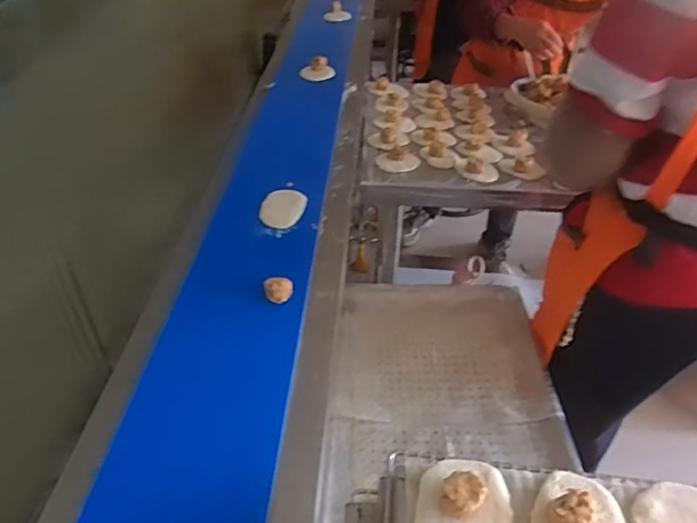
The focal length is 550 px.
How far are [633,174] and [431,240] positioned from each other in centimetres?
157.0

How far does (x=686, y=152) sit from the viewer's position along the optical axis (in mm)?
679

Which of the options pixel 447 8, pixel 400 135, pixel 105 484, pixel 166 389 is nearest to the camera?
pixel 105 484

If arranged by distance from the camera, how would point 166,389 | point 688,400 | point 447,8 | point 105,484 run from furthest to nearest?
point 447,8
point 688,400
point 166,389
point 105,484

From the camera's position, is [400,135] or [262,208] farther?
[400,135]

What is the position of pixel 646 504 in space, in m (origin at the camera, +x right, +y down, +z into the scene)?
(0.284, 0.232, 0.521)

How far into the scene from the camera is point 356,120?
1.36 meters

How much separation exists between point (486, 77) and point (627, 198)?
46.25 inches

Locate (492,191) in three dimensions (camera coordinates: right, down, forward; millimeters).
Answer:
(324, -158, 1232)

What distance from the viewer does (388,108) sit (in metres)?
1.50

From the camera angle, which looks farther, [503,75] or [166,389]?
[503,75]

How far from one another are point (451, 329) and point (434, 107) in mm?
750

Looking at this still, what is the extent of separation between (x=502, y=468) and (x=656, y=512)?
14.2 cm

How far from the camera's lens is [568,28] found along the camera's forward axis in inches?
61.16

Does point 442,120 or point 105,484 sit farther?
point 442,120

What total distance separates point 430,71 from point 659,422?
160.3 centimetres

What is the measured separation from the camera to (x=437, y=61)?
7.632 ft

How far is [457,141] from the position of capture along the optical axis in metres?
1.38

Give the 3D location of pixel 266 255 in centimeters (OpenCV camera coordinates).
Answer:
(-13.8, -1.1, 91.8)

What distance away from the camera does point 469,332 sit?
103.7cm

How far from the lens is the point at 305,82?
154.6cm

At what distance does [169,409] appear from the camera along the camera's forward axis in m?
0.72

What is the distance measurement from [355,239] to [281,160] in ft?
3.46
